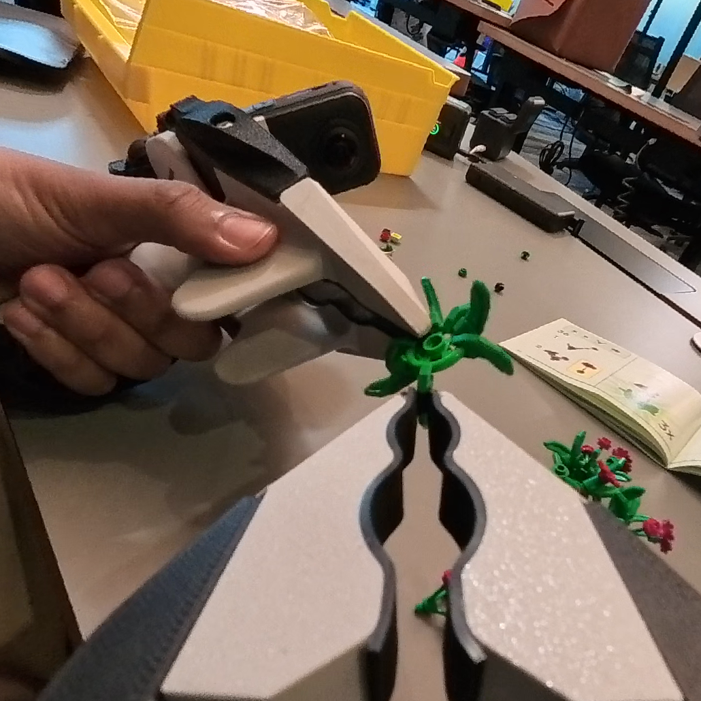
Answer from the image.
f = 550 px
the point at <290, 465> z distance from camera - 24 cm
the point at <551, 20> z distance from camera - 221 cm
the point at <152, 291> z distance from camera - 21 cm
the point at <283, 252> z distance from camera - 18 cm
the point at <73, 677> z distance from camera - 7 cm
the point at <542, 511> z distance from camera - 8 cm
